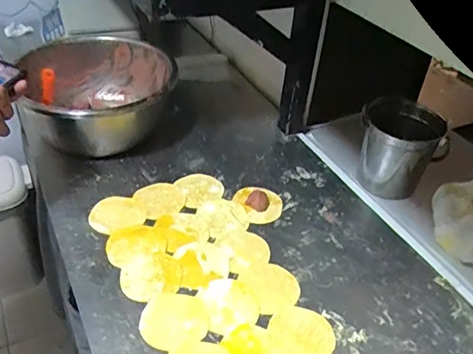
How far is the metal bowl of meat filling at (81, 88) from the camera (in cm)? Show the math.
Edges: (18, 100), (167, 100)
Real size ≈ 27.5 cm
Apparent size = 167 - 18 = 149 px
Focal length ≈ 470 px
Depth = focal length · real size / apparent size = 470 · 27.5 / 149 = 86.7 cm
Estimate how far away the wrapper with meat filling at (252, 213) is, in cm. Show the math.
Edges: (231, 199), (282, 200)
Real size ≈ 8.3 cm
Apparent size = √((282 - 231)² + (200 - 199)²) = 51 px
Depth = focal length · real size / apparent size = 470 · 8.3 / 51 = 76.5 cm
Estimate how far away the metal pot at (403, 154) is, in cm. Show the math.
Edges: (397, 96), (397, 199)
Real size ≈ 18.5 cm
Apparent size = 199 - 96 = 103 px
Depth = focal length · real size / apparent size = 470 · 18.5 / 103 = 84.4 cm
